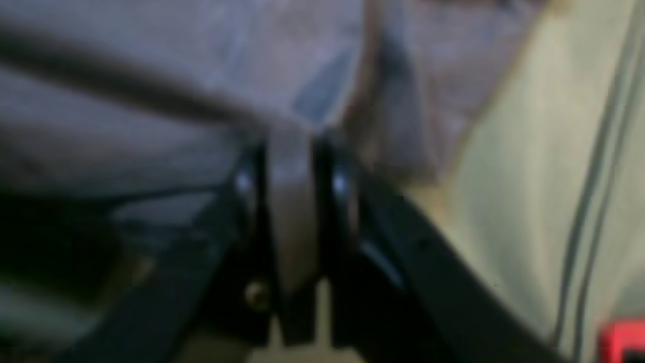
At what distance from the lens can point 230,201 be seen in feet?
0.311

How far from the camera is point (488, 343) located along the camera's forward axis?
0.062m

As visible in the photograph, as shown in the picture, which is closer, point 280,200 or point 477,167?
point 280,200

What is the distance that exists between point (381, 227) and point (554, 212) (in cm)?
12.5

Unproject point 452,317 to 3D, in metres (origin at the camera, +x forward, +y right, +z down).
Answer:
(0.066, 0.017, 0.018)

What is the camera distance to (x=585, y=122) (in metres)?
0.191

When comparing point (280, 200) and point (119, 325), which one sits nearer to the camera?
point (119, 325)

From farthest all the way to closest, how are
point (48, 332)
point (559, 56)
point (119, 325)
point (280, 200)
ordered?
1. point (559, 56)
2. point (48, 332)
3. point (280, 200)
4. point (119, 325)

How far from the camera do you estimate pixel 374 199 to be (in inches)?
3.73

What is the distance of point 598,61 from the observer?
194 mm

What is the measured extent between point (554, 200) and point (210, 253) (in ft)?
0.483

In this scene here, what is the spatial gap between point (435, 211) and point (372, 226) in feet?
0.322

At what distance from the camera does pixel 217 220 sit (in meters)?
0.090

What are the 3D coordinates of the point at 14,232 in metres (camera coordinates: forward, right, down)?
(0.155, -0.094, 0.016)

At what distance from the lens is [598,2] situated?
0.644 feet

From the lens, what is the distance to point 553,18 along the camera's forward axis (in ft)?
0.635

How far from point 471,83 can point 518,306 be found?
0.080m
